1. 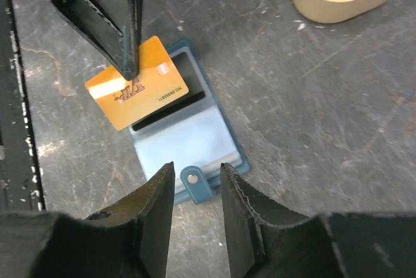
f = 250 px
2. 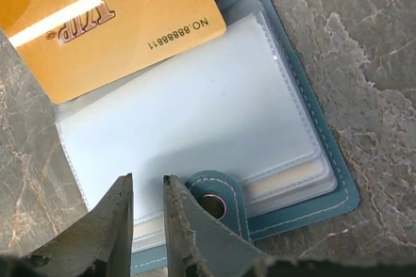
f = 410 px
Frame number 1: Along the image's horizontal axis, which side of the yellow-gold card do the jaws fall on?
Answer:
Right.
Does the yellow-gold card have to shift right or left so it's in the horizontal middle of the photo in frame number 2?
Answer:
Right.
